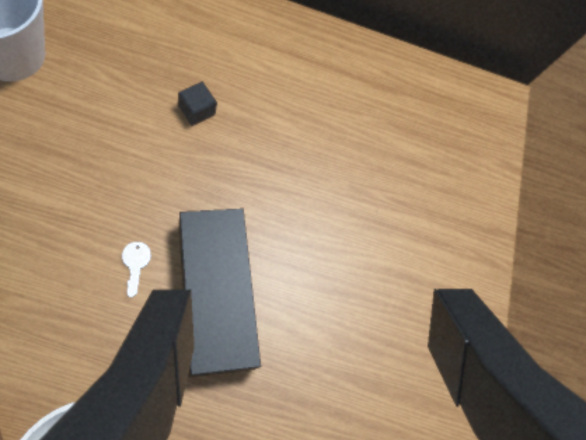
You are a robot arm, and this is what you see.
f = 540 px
how far forward along the gripper's pointing direction is the block at (219, 292) relative to the finger tips
1. 15 centimeters
2. 26 centimeters
Answer: 2. 26 centimeters
Along the gripper's forward direction, how far do the fingertips have left to the surface at (178, 84)?
1. 198 centimeters
2. 91 centimeters
3. 42 centimeters
Answer: 3. 42 centimeters
what sideways move puts the gripper in line with the surface at (178, 84)?
1. left by 10 centimeters
2. right by 10 centimeters
Answer: 1. left by 10 centimeters
How far are the gripper fingertips from the key?
1. 10 centimeters
2. 19 centimeters
3. 34 centimeters
4. 6 centimeters
Answer: 3. 34 centimeters
Would the gripper have to move left or right to meet the block at (219, 292)?
1. left
2. right
Answer: 1. left
How much distance separates the camera from the cube at (196, 102)?
1. 49 centimeters
2. 86 centimeters
3. 151 centimeters
Answer: 1. 49 centimeters
